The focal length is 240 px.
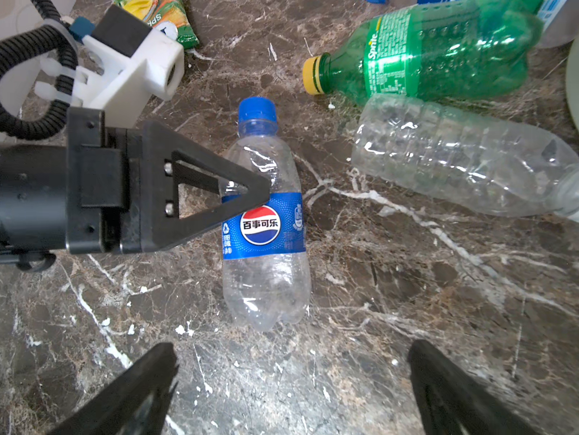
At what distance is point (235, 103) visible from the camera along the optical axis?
27.9cm

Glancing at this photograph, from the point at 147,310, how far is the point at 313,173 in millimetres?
217

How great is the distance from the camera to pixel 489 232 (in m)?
0.174

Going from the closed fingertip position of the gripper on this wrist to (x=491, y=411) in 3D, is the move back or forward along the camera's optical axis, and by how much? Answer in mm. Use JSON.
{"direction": "back", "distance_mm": 34}

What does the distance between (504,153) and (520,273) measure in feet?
0.259

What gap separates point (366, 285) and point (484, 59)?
16.0 cm

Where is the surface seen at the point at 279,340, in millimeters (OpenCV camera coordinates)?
(-8, 97, 207)

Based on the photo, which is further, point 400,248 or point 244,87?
point 244,87

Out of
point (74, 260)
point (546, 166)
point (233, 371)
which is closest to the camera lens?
point (546, 166)

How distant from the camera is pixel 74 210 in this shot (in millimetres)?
110

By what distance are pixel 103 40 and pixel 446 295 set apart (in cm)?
27.3

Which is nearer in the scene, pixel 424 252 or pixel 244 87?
pixel 424 252

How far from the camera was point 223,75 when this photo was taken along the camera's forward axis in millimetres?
295

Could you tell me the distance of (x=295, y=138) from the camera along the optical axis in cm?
24.4

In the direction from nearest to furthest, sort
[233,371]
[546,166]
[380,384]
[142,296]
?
1. [546,166]
2. [380,384]
3. [233,371]
4. [142,296]

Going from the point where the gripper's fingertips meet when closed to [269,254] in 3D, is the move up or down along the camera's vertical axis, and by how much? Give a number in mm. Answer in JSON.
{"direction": "up", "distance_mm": 26}

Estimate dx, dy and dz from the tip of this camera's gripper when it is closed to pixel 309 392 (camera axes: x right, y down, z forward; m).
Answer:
(0.015, 0.078, 0.096)

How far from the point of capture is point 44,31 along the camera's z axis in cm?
13.7

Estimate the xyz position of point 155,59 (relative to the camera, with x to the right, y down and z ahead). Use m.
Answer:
(-0.087, -0.095, 0.158)

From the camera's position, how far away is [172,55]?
0.162 metres

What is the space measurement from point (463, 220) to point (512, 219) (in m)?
0.031

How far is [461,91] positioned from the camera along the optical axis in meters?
0.166

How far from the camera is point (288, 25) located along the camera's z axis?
0.278 m

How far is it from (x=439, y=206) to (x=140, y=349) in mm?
305

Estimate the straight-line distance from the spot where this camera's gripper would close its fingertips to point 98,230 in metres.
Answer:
0.099

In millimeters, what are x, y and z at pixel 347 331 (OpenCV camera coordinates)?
(46, 84, 191)

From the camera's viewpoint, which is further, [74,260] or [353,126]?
[74,260]
